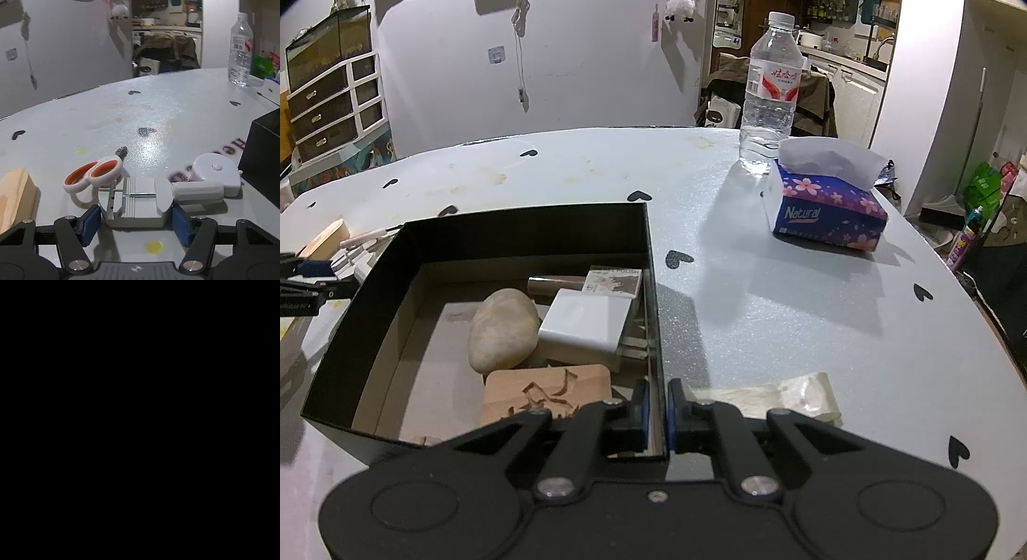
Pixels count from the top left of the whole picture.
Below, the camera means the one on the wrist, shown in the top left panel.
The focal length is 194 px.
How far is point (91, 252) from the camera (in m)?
0.142
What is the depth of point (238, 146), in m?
0.244
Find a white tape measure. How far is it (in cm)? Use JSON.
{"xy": [215, 173], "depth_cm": 18.3}
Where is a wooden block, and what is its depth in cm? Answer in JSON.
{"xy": [9, 204], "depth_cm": 14.8}
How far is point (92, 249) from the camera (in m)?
0.145
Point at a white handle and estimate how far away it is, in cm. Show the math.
Location: (198, 195)
Endpoints: (197, 181), (198, 204)
Apparent size = √((198 − 197)² + (204 − 181)²) = 23 px
True size ≈ 1.9 cm
Distance = focal length × true size ÷ apparent size = 194 × 1.9 ÷ 23 = 16.0 cm
